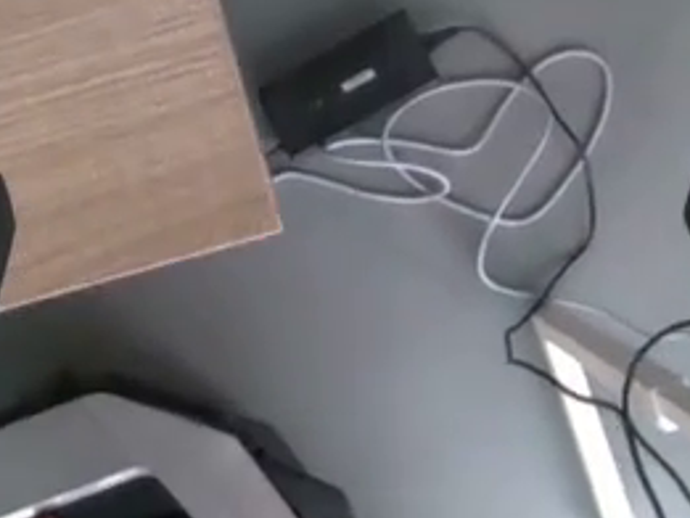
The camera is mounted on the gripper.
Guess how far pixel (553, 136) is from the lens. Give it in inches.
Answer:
45.7 inches
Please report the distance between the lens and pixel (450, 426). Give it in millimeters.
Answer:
1174 millimeters
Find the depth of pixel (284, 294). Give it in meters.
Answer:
1.139 meters
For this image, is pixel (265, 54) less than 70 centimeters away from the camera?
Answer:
no
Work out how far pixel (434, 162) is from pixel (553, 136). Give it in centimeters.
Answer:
16.1 centimeters
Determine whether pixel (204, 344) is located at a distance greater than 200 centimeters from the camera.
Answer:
no
